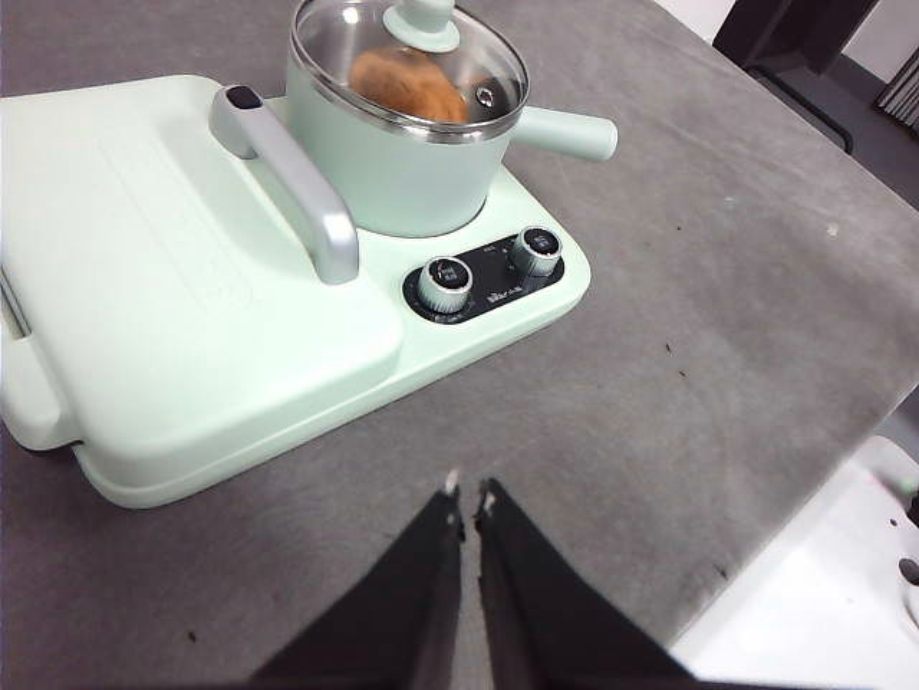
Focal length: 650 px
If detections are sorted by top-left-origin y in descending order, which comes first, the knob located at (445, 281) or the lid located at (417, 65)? the knob
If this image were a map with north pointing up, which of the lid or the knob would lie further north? the lid
